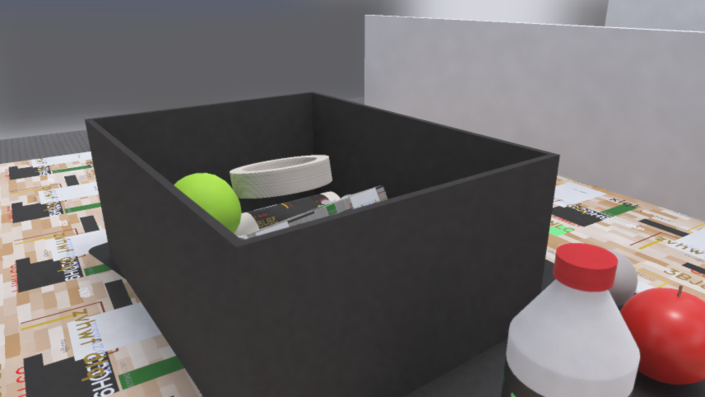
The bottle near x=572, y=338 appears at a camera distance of 11 inches.
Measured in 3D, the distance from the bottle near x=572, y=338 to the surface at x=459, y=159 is 12 inches.
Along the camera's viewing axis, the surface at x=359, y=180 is 27 inches out.
